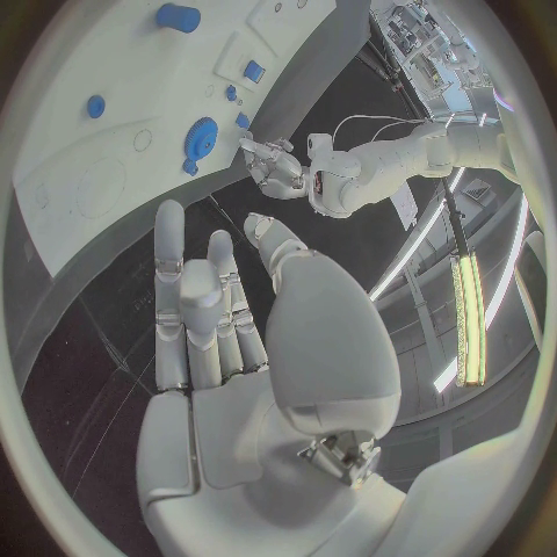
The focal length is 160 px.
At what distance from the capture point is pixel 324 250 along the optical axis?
1.010 m

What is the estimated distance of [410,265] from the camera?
2.086m

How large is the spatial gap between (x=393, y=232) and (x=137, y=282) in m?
1.601

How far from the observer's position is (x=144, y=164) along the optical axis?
0.445ft

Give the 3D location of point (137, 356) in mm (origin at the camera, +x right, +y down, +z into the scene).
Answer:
(-563, 261, 472)

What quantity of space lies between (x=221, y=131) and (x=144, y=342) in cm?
68.6

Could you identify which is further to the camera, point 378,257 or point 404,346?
point 404,346

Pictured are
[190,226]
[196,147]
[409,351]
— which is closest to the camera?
[196,147]

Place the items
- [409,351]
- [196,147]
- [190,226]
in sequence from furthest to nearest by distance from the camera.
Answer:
1. [409,351]
2. [190,226]
3. [196,147]

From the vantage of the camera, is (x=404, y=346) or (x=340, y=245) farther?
(x=404, y=346)

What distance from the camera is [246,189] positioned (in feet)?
3.172

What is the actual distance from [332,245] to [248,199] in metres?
0.617

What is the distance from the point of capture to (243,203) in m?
0.991

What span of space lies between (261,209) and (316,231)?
14.96 inches

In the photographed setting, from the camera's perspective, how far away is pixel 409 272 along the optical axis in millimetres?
2081

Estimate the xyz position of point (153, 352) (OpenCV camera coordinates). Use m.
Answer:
(-0.491, 0.244, 0.506)

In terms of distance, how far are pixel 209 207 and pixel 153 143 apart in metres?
0.882

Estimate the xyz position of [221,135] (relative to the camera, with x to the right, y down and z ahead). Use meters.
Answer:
(-0.097, -0.215, 0.236)

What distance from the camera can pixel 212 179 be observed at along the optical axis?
0.336 m

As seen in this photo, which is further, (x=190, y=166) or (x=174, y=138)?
(x=190, y=166)

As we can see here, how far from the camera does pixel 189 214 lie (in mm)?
819

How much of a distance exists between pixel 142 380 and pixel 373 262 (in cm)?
146.2

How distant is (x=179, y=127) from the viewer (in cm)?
14.6
